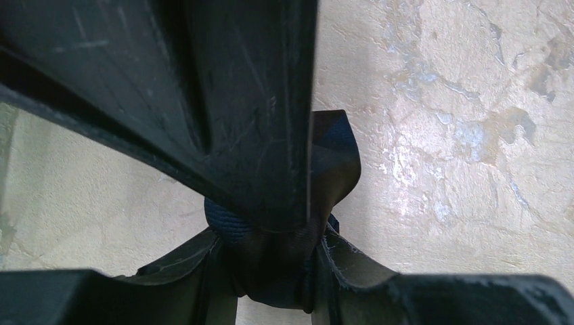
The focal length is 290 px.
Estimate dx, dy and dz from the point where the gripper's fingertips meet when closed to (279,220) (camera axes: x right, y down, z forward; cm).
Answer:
(0.4, -0.9, -6.7)

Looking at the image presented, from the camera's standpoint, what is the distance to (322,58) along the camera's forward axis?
6.89 inches

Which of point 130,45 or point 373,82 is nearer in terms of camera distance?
point 130,45

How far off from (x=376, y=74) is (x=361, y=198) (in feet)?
0.241

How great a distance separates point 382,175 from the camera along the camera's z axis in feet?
0.543

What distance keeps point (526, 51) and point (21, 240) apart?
314mm

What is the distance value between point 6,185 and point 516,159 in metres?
0.296

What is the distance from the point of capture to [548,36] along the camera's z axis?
0.173 m

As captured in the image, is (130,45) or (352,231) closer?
(130,45)

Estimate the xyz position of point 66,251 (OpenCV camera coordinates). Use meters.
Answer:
(-0.127, 0.050, 0.164)

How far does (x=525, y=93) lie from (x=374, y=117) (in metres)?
0.090

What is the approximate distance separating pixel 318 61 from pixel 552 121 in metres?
0.139

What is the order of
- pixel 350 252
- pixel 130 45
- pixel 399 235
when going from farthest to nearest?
pixel 399 235, pixel 350 252, pixel 130 45

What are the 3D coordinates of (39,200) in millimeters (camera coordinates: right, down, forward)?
(-146, 21, 168)

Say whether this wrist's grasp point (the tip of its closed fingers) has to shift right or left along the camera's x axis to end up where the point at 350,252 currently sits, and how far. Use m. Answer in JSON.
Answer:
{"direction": "right", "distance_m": 0.025}

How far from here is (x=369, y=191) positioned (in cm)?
16.5

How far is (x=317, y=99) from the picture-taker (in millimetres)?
172

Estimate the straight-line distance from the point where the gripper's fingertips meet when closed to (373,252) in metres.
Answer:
0.060

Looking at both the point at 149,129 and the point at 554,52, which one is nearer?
the point at 149,129

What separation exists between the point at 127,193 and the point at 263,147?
0.136 metres

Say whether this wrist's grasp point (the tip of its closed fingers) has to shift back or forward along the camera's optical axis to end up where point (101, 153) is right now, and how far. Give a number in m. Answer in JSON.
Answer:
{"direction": "forward", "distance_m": 0.022}

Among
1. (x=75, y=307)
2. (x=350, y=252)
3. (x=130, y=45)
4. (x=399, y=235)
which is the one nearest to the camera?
(x=75, y=307)

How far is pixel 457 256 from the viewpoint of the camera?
159mm

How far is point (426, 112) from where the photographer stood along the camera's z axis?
0.169 metres

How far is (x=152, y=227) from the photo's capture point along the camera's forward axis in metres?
0.165

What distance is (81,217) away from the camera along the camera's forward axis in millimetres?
166

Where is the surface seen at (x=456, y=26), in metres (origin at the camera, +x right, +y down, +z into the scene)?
(0.100, -0.083, 0.175)
